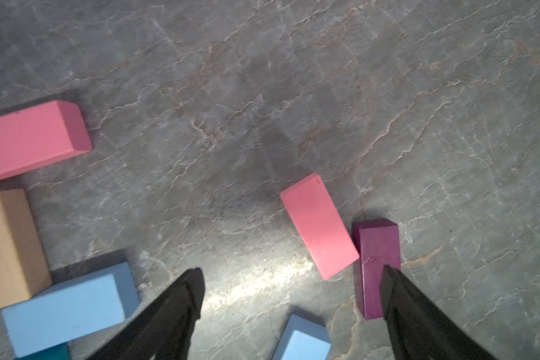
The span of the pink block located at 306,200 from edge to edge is 0.028 m.
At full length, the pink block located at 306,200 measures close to 0.062 m.
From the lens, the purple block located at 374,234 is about 0.150 m away.
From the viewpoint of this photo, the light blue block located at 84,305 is 0.129 m away.
